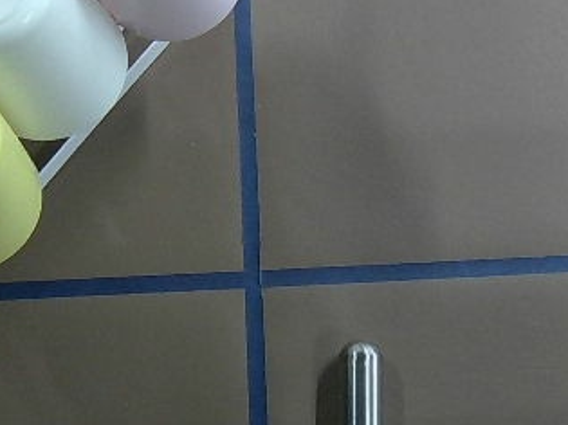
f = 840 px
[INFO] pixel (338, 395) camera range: 45.3 cm
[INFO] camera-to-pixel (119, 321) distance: 46.7 cm
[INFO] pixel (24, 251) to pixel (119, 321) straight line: 6.6 cm
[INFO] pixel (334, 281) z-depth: 46.8 cm
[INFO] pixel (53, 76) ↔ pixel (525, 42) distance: 27.6 cm
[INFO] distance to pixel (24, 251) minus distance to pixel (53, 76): 11.2 cm
